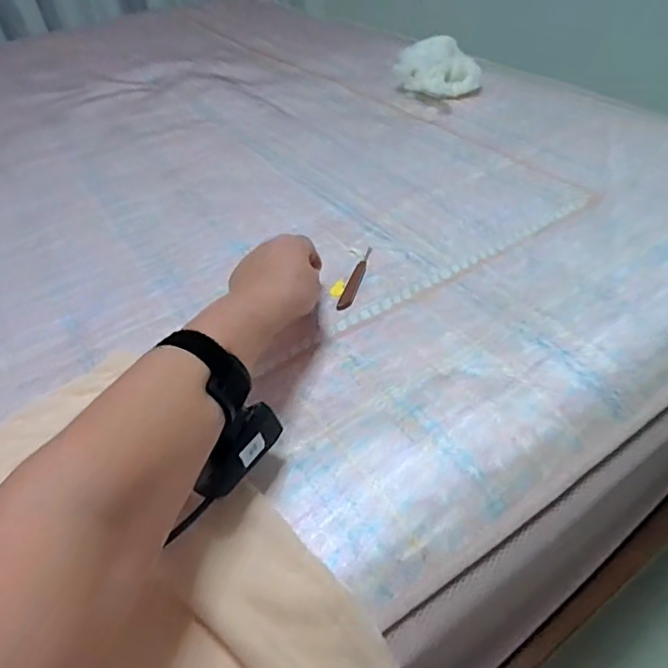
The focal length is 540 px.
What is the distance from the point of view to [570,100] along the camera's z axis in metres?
0.89

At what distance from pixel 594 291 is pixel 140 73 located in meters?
1.10

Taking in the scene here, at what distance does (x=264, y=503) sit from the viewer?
0.38 metres

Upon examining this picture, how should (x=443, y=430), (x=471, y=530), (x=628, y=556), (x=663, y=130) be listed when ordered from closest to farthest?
(x=471, y=530) < (x=443, y=430) < (x=628, y=556) < (x=663, y=130)

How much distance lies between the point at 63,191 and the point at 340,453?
656 mm

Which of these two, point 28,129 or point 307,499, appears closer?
point 307,499

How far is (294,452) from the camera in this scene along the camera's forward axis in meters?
0.42

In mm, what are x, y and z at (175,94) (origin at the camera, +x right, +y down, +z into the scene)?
(-320, -483, 1082)

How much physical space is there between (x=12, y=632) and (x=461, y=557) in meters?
0.28

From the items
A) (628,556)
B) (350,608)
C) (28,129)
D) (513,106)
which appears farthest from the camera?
(28,129)

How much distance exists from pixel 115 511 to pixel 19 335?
41.0 centimetres

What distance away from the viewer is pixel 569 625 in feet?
1.63

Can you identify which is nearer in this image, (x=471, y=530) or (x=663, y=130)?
(x=471, y=530)

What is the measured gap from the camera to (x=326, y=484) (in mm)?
401

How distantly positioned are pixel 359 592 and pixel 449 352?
0.23 metres

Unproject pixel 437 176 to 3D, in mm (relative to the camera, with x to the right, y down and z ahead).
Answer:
(140, -215, 732)

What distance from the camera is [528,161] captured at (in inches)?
29.24

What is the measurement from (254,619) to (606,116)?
0.86 m

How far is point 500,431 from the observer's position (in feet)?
1.42

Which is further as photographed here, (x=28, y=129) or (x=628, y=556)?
(x=28, y=129)

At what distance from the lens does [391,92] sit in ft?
3.20

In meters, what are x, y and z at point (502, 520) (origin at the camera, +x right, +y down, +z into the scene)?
(0.123, 0.136, 0.392)

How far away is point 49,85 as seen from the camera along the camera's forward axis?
124.1 centimetres
